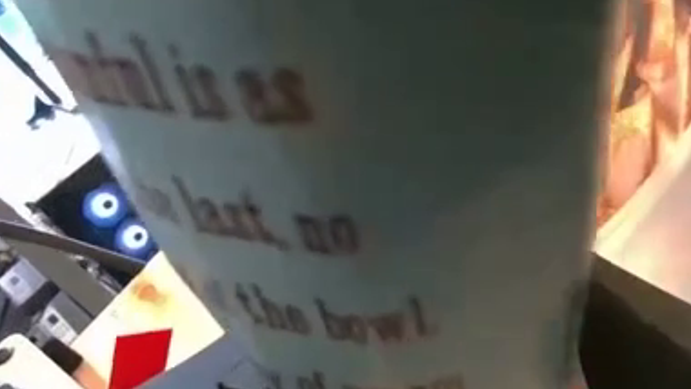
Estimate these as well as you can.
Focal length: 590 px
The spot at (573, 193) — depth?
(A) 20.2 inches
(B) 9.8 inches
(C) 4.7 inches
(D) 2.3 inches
D
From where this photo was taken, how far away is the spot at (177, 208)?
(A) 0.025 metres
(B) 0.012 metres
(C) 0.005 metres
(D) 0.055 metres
D
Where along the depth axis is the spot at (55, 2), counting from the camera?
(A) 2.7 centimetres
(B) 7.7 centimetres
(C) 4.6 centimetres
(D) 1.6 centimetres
C
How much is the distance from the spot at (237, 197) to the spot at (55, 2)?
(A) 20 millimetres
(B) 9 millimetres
A
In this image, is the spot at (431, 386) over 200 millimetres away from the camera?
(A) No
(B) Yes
A
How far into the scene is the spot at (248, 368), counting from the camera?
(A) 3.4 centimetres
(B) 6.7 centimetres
B
